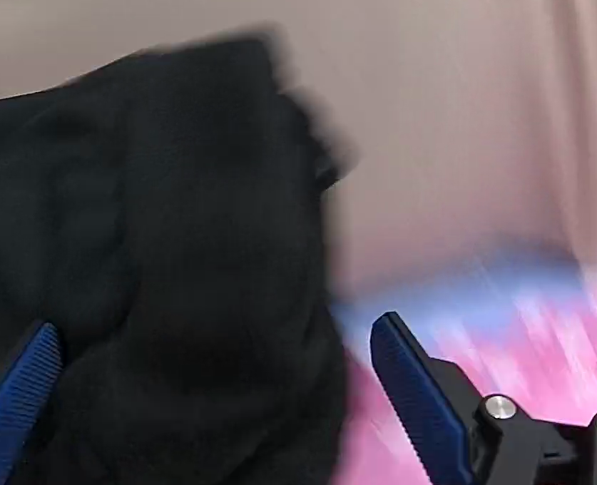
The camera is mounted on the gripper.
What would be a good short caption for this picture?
Gripper close to dark fabric, blurred by motion
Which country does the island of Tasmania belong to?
Tasmania belongs to Australia.
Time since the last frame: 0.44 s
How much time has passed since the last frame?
0.44 s
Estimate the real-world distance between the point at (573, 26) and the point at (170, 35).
36.8 centimeters
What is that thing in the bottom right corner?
It's a black gripper finger with a ridged blue pad and a silver screw.
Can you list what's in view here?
A black piece of fabric, a blurry pink and blue surface, a pale beige backdrop, and two gripper fingers with blue pads.
